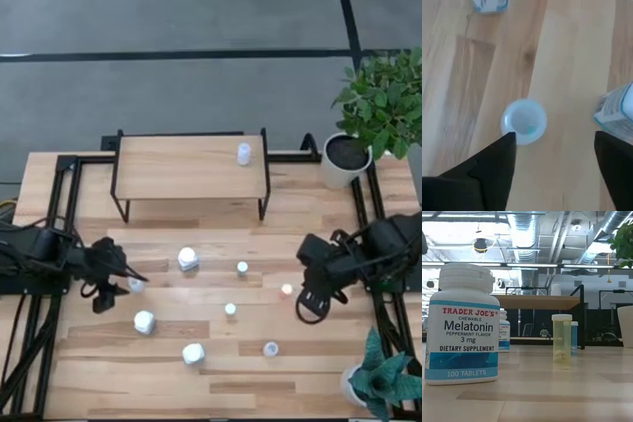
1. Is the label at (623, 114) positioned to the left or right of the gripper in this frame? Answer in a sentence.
Measured against the claw, the label at (623, 114) lies right.
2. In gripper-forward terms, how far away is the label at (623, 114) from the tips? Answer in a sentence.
Along the gripper's pointing direction, the label at (623, 114) lies ahead of the fingertips by 5.1 cm.
